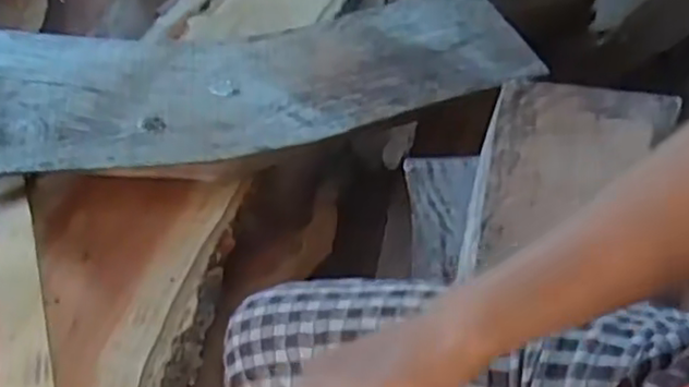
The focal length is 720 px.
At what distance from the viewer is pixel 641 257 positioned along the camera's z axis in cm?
36.0

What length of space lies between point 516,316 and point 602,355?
11.5cm

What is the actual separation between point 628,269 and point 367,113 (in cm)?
61.2

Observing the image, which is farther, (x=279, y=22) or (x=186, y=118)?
(x=279, y=22)

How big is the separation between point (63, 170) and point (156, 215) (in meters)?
0.129

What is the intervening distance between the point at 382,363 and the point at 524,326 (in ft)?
0.237

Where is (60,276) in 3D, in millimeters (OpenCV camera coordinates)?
(-345, 100, 845)

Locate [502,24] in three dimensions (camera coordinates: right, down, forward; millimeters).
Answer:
(228, -247, 1091)

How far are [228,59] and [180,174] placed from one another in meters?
0.208

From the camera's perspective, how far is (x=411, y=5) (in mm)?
1098

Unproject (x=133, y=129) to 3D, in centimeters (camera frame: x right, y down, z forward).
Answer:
(-27.5, -8.4, 92.1)

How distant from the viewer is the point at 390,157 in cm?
112.0

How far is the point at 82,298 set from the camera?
830mm

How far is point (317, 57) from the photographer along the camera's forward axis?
101.2 cm

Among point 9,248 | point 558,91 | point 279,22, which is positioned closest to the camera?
point 9,248

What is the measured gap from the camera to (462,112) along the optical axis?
4.071 feet

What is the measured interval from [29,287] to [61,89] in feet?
1.288

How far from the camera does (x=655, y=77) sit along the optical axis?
143.1 centimetres

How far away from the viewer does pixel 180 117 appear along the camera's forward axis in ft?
3.077

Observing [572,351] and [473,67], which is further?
[473,67]

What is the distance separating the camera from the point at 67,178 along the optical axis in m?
0.930

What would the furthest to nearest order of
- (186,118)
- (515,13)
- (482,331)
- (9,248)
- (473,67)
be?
(515,13)
(473,67)
(186,118)
(9,248)
(482,331)

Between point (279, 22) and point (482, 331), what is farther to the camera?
point (279, 22)
